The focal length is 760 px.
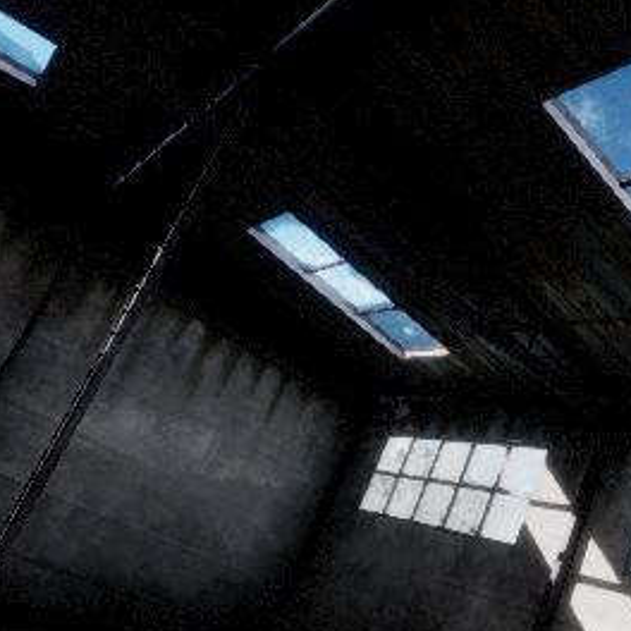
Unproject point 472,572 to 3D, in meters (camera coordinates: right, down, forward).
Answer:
(2.95, 4.82, 13.66)

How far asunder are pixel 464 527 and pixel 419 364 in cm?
3242

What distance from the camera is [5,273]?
16229 millimetres

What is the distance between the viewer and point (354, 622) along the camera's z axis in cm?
1571

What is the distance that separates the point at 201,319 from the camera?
17840 millimetres

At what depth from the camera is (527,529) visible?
1310 cm

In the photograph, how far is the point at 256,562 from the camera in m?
18.1

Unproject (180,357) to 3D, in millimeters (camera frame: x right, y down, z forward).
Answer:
(-2919, 1023, 17688)

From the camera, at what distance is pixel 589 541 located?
466 inches

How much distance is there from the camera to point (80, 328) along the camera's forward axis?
55.0ft

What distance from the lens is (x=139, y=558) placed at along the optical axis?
55.2ft

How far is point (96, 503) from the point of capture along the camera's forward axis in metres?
16.6

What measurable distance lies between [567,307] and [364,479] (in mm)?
8432

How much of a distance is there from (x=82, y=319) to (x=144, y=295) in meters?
8.34

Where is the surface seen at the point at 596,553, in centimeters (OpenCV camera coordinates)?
(455, 385, 1159)
